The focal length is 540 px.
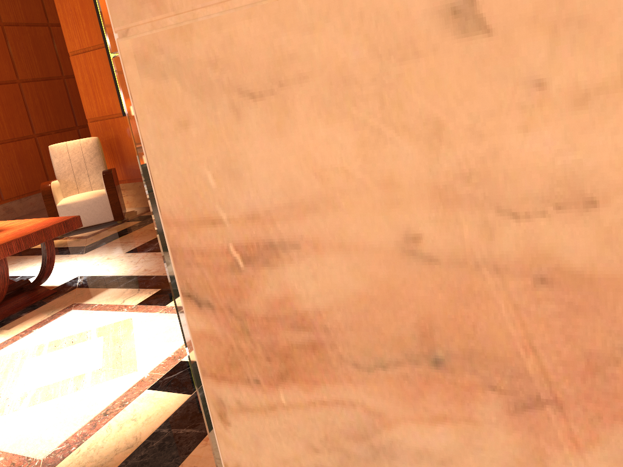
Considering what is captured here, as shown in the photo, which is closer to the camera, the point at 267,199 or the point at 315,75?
the point at 315,75

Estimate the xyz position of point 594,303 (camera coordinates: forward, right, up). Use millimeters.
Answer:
(214, 113, -37)

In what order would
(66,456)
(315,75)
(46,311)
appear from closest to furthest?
(315,75) → (66,456) → (46,311)

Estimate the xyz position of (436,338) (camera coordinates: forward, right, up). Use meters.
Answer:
(0.25, 0.06, -0.06)

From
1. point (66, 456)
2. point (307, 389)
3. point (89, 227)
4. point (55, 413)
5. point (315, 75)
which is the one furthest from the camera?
point (89, 227)

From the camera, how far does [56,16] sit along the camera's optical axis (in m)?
8.47

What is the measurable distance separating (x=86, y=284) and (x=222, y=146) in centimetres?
409

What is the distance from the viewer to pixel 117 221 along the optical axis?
19.5 feet

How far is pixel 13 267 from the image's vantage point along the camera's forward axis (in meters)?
4.86

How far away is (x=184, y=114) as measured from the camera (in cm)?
27

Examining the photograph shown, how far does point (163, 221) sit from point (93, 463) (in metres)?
1.95

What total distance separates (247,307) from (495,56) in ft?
0.57

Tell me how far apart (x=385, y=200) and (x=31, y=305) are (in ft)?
13.3

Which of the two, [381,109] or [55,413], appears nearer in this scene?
[381,109]

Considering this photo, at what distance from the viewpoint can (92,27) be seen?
20.3 ft

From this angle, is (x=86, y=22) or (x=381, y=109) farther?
(x=86, y=22)

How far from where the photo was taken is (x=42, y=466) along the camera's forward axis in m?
1.94

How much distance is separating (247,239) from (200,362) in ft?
0.30

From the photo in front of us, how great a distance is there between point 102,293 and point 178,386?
65.3 inches

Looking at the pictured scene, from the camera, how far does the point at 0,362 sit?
9.45 ft

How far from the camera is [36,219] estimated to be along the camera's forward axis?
3.92 metres

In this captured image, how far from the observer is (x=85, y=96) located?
6.54 m

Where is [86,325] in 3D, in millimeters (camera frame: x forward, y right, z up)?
(3182, -1327, -671)
